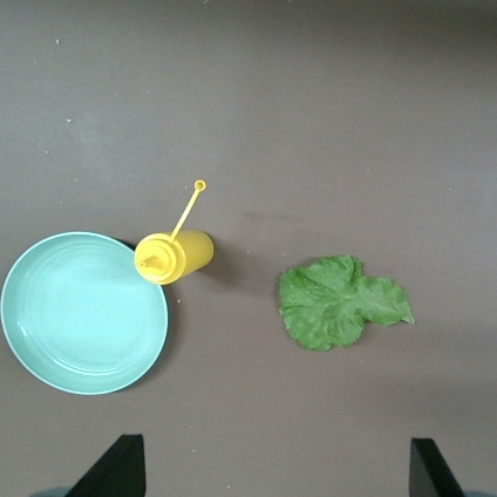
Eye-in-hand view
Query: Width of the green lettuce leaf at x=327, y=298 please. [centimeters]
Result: That'd be about 14.6 centimeters.
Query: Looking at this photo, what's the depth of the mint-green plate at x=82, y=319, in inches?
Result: Its depth is about 22.0 inches.
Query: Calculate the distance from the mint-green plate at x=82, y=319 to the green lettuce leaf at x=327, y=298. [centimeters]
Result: Around 30.4 centimeters.
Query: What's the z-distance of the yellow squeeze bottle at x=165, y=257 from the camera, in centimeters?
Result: It's roughly 40.2 centimeters from the lens.
